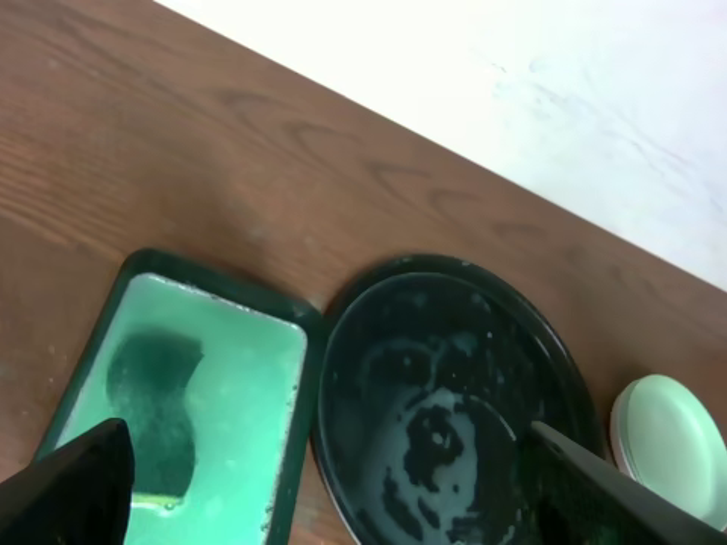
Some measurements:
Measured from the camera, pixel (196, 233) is 47 cm away.
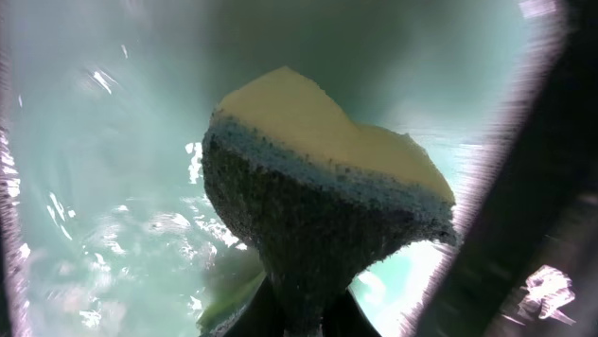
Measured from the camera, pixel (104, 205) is 12 cm away.
